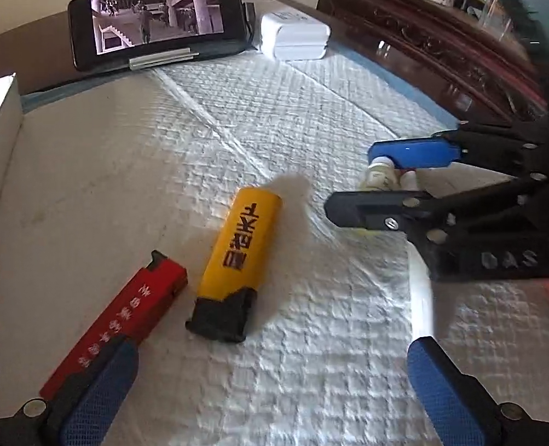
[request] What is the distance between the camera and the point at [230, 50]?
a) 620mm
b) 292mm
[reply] b
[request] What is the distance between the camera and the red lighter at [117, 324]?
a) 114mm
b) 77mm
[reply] a
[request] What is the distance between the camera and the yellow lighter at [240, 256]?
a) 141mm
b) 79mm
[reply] a
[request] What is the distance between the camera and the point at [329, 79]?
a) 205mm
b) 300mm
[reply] b
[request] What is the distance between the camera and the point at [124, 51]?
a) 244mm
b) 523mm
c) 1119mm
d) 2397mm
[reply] a
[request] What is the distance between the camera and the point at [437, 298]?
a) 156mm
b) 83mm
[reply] a
